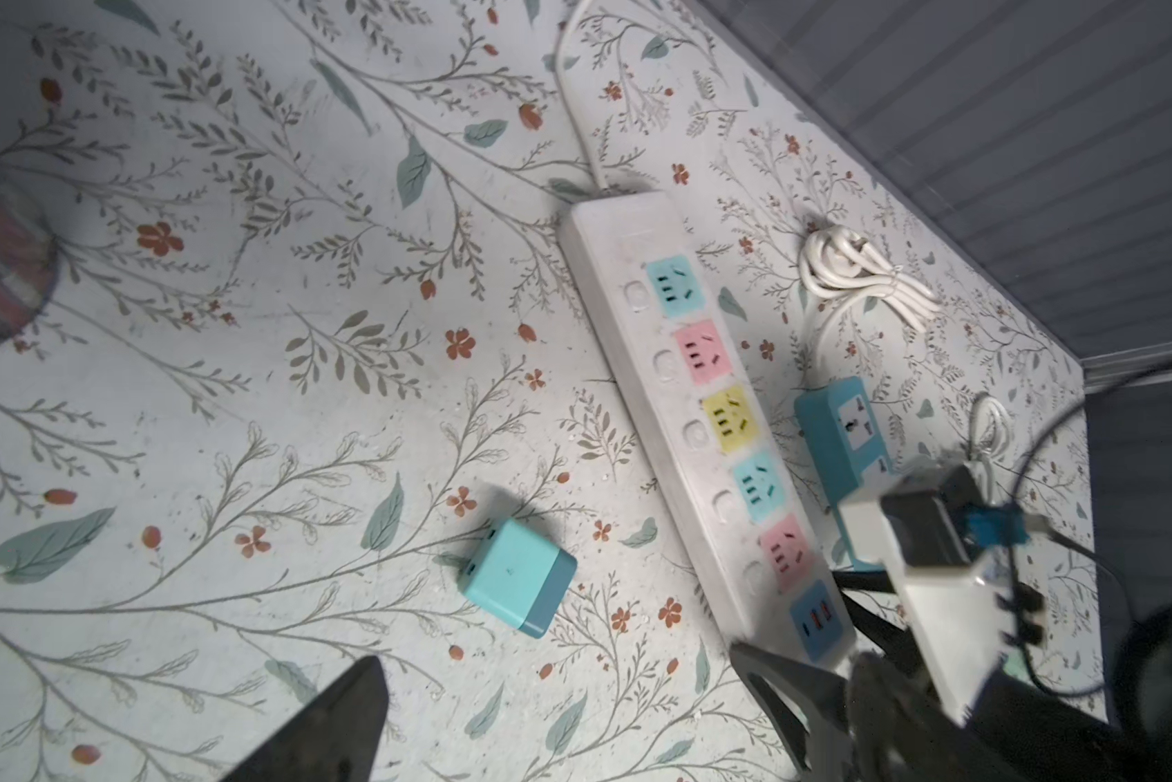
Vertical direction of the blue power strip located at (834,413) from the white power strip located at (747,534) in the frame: up
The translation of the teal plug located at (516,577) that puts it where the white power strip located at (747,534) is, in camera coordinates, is 125mm right, 9mm up and 46mm forward.
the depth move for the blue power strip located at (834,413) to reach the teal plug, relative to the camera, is closer
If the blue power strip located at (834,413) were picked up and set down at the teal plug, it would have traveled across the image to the left.
